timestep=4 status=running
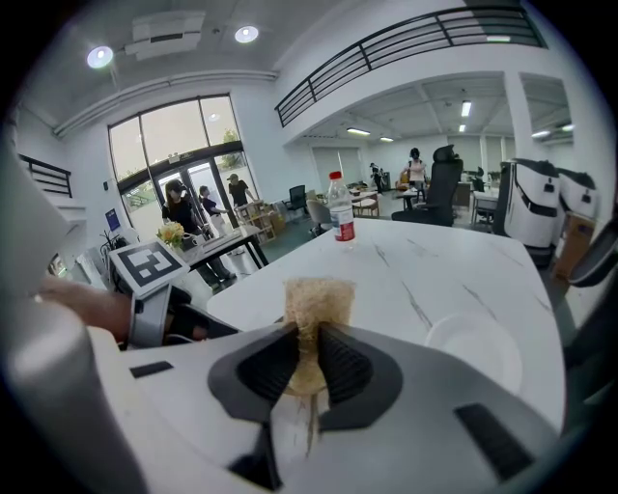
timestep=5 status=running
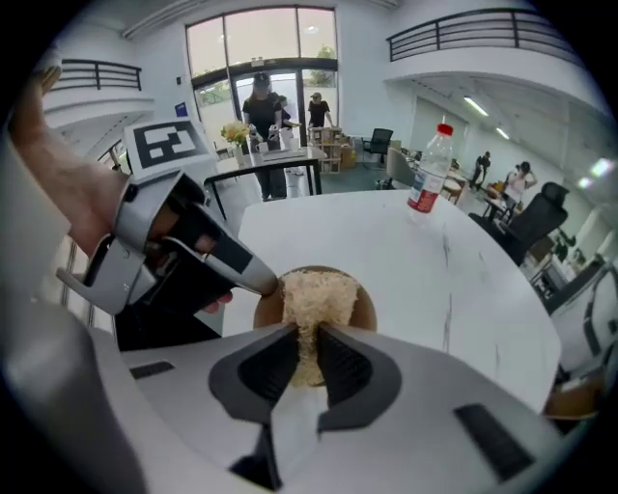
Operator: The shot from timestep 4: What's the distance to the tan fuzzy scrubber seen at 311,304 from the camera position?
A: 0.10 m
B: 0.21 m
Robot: A
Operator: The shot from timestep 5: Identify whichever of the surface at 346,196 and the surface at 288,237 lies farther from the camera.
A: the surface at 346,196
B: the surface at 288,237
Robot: A
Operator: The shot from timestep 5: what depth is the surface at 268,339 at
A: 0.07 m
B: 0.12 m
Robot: A
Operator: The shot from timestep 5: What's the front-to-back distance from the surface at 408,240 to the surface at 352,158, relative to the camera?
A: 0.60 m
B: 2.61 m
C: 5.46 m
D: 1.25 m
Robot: B
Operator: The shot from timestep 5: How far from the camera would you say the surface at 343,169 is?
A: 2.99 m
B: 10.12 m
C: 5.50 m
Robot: A
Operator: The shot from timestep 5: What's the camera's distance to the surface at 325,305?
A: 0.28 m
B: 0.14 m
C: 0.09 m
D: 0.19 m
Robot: C
